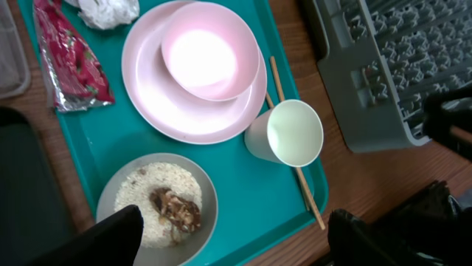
Relative to the wooden chopstick at [307, 195], is a rightward gripper move in the camera view a move toward or away from it? Answer: toward
If the gripper sweeps from the far right of the camera view to the far left, does it pass the wooden chopstick at [307, 195] before or after passing its current position? Answer: before
